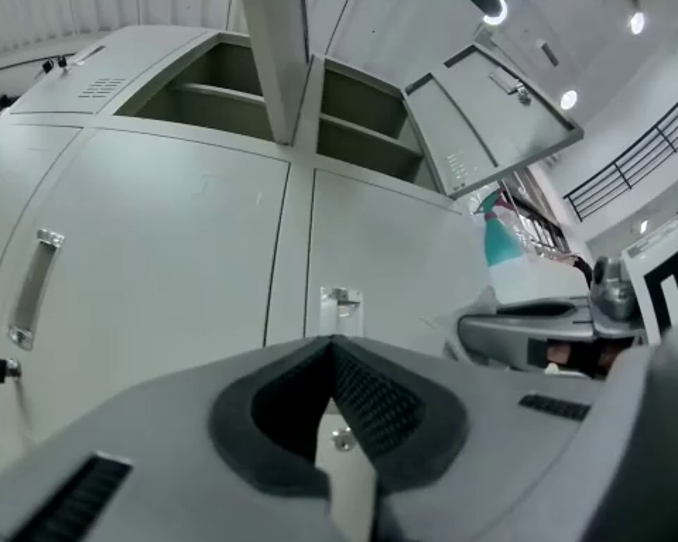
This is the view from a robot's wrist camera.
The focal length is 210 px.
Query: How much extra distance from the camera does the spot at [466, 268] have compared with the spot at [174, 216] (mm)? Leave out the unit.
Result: 129
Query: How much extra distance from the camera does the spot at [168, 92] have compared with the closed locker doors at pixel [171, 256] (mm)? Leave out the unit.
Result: 93
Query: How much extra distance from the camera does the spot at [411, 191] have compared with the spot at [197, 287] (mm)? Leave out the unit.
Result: 142
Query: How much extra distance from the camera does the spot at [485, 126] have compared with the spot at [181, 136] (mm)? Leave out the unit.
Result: 120
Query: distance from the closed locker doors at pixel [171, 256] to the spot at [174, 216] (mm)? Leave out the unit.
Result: 39
